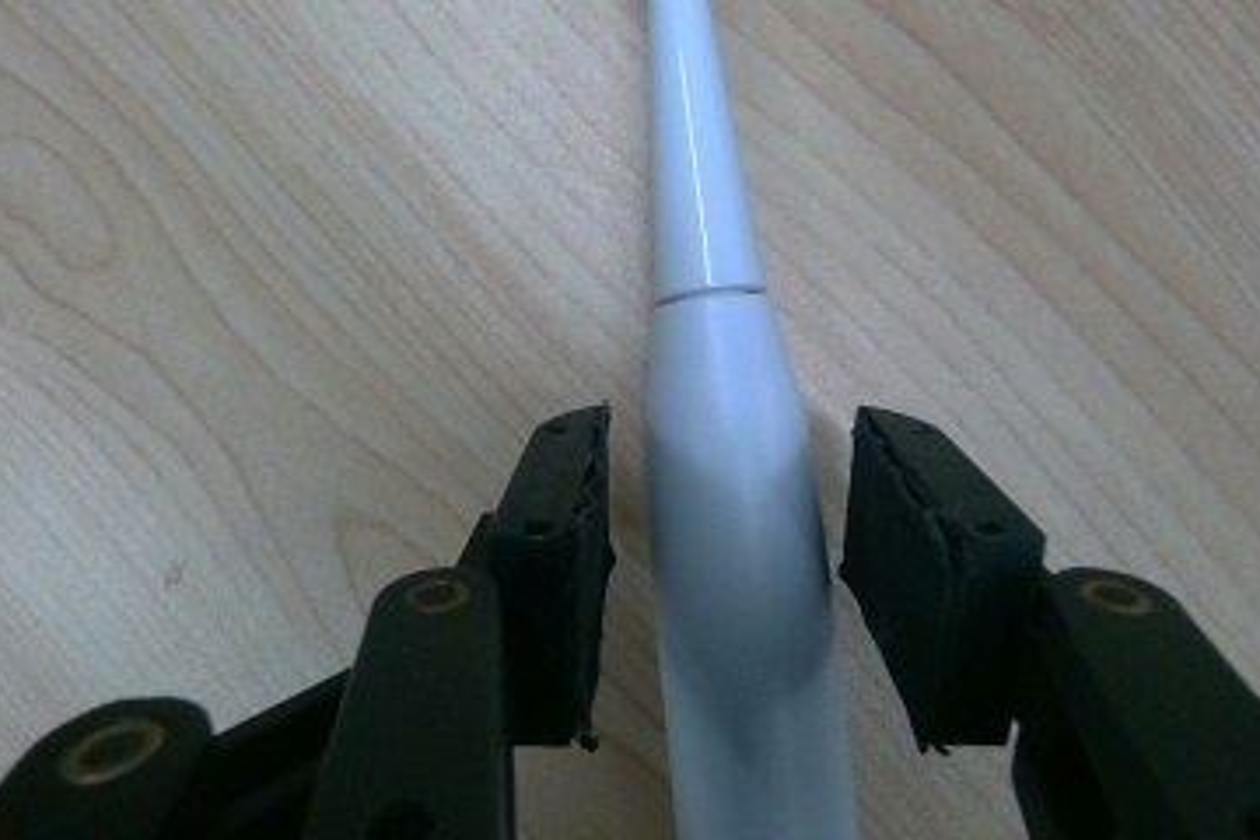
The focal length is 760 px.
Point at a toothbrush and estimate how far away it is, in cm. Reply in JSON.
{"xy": [754, 691], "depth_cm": 8.9}
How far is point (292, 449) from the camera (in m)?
0.12
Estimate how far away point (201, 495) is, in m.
0.12
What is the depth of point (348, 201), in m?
0.12
